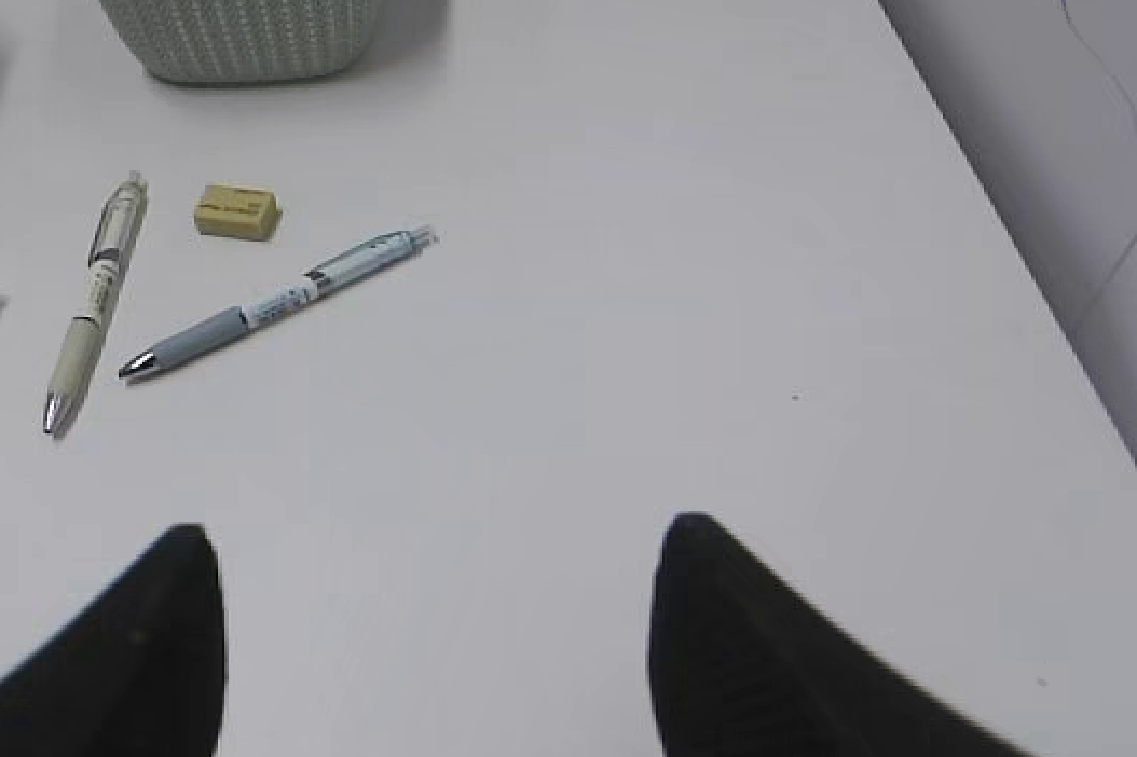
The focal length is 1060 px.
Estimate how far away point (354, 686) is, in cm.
34.1
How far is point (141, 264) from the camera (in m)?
0.461
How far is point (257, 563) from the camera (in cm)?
36.9
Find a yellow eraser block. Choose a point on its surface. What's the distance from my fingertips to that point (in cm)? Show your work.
Where the fingertips would meet: at (440, 601), depth ≈ 12.1 cm
Yellow eraser block: at (227, 210), depth ≈ 46.3 cm
Ahead = object depth - fingertip depth = 46.3 - 12.1 = 34.2 cm
Right of the fingertips ≈ -9.6 cm
Down from the fingertips ≈ -10.0 cm
Total distance = √(ahead² + right² + down²) = √(34.2² + (-9.6)² + (-10.0)²) = 36.9 cm
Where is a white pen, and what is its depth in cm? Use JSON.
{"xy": [108, 259], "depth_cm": 45.3}
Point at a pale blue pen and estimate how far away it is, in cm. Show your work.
Pixel: (387, 249)
Opposite edges: (122, 377), (429, 229)
Size in the image = √((429 - 122)² + (377 - 229)²) = 341 px
Physical size ≈ 14.3 cm
Depth = focal length × physical size / size in the image = 1060 × 14.3 / 341 = 44.5 cm
